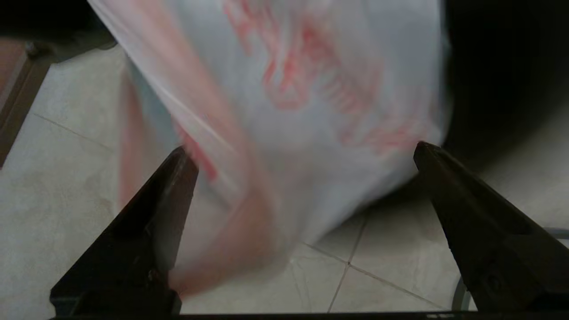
Operator: farther from camera: pixel (419,250) than pixel (123,186)?
Robot: nope
Operator: Is it more than 50 centimeters from the camera to pixel (419,271)?
Robot: nope
Operator: Distance between pixel (374,231) and pixel (419,271) please
Round it. Reply in plain English.
Robot: Best guess: 8 centimeters.
Operator: Between pixel (123,186) and pixel (57,201), how far is it? Round it. Reply in plain English.
Robot: Best guess: 13 centimeters.
Operator: I need to know which is nearer the camera, pixel (374,231) or pixel (72,174). Reply in plain English.
Robot: Pixel (374,231) is the nearer one.
Operator: How far into the scene is pixel (57,201), counting from the camera? Round it. Reply in plain English.
Robot: 49 centimeters.
